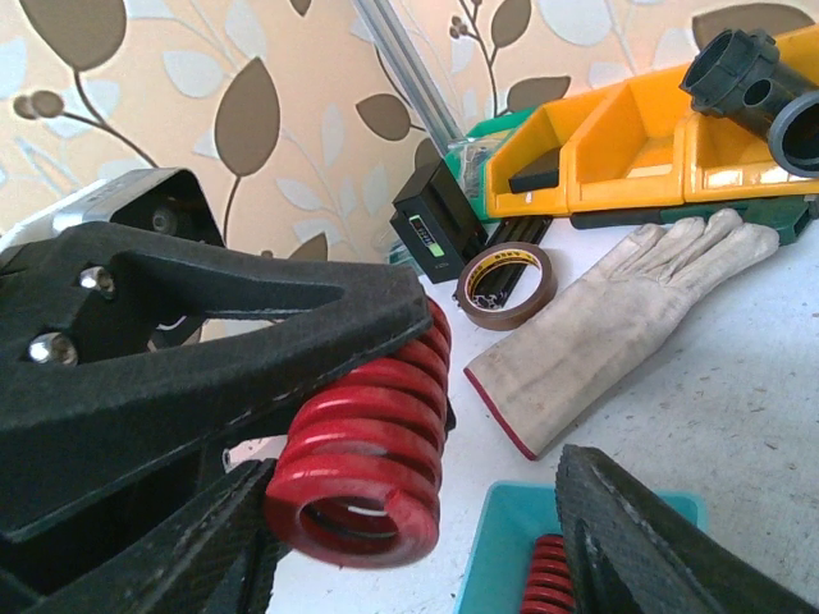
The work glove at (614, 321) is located 32 cm from the end effector's fingertips.
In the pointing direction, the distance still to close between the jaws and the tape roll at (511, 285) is 41 cm.
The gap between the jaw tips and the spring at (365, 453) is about 2 cm.
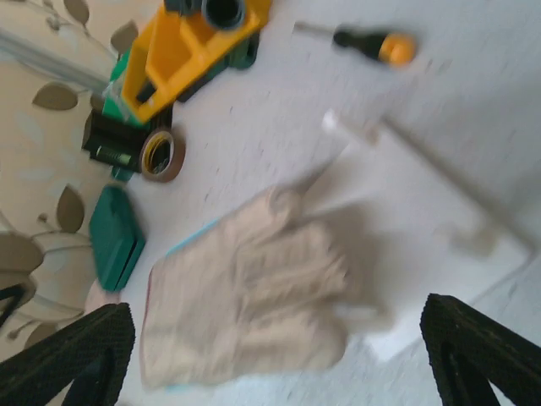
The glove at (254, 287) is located 16 cm from the end effector's fingertips.
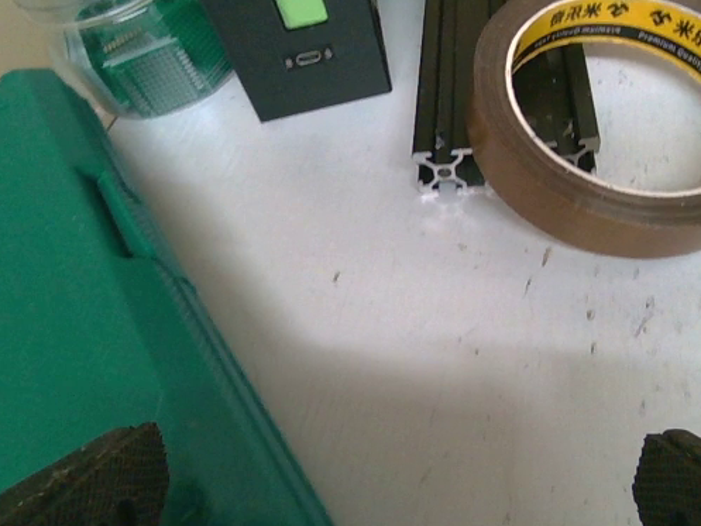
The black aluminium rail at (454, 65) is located 15 cm from the end effector's fingertips.
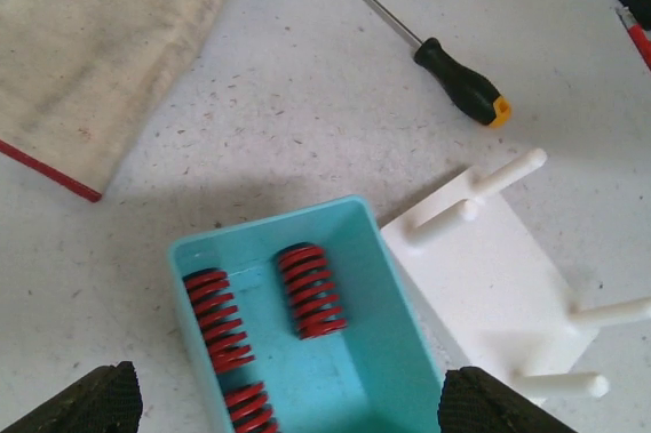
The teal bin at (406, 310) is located 15 cm from the end effector's fingertips.
